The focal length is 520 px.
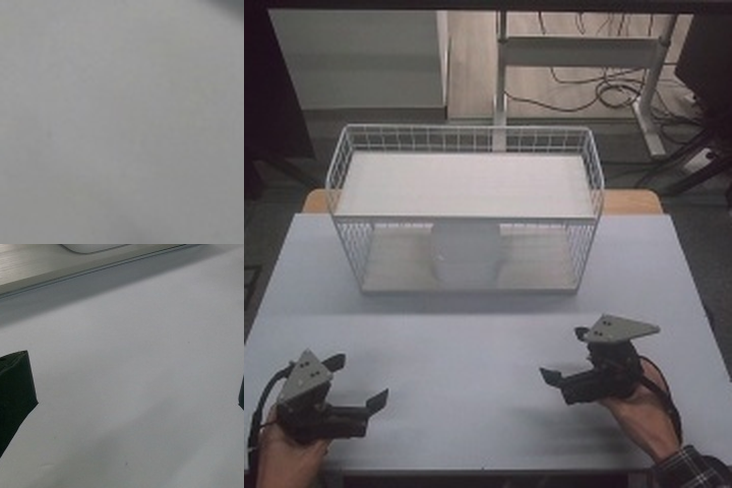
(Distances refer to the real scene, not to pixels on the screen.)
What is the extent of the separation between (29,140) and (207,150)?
2.49 inches

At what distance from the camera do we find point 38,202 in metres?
0.172

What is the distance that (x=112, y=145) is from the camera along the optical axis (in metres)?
0.185

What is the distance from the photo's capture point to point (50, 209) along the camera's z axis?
0.560 feet

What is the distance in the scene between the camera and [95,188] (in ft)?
0.575

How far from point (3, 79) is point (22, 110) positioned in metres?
0.018

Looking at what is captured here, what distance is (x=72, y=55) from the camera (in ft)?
0.683

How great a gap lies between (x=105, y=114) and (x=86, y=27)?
46 mm

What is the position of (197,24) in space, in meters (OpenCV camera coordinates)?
(0.031, -0.041, 0.217)

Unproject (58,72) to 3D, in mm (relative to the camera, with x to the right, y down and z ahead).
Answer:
(-26, -20, 204)

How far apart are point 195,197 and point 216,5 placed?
91 mm

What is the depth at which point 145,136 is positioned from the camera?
0.187 metres

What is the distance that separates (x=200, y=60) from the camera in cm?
20.6

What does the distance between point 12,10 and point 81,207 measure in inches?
3.91

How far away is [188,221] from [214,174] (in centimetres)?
2.0

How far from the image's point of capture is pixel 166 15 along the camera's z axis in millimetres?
220

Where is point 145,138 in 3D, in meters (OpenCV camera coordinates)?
(0.008, 0.006, 0.186)

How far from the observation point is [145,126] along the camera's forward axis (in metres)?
0.189
